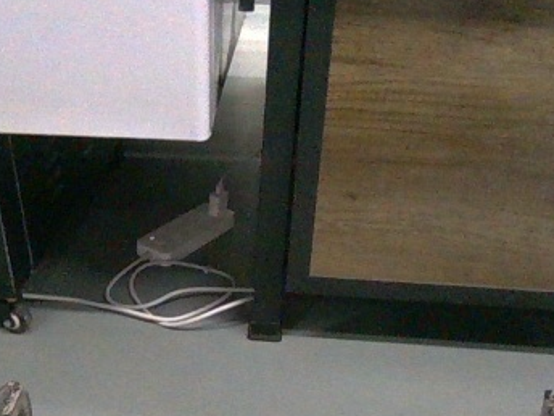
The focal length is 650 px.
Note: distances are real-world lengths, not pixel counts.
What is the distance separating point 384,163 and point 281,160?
136mm

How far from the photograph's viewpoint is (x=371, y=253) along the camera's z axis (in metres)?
0.92

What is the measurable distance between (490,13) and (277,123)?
0.28m

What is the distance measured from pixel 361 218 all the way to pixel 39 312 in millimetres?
522

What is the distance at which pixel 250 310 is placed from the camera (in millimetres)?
1018

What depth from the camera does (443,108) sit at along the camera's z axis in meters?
0.84

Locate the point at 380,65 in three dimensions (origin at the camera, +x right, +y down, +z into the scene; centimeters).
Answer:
(12.5, -17.2, 81.5)

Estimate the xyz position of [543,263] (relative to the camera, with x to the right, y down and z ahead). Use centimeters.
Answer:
(37.2, 7.9, 92.5)

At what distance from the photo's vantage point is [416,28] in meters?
0.80

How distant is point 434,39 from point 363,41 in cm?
8.3

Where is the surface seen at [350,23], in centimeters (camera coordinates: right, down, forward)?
(8.5, -21.7, 79.4)

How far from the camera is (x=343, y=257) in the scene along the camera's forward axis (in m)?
0.92

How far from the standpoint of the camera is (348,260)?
921 millimetres

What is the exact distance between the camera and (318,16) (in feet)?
2.54

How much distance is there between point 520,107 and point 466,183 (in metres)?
0.11

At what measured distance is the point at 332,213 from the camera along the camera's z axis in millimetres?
902

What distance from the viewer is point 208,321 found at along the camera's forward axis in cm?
99.1

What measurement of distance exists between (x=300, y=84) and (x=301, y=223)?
0.19m
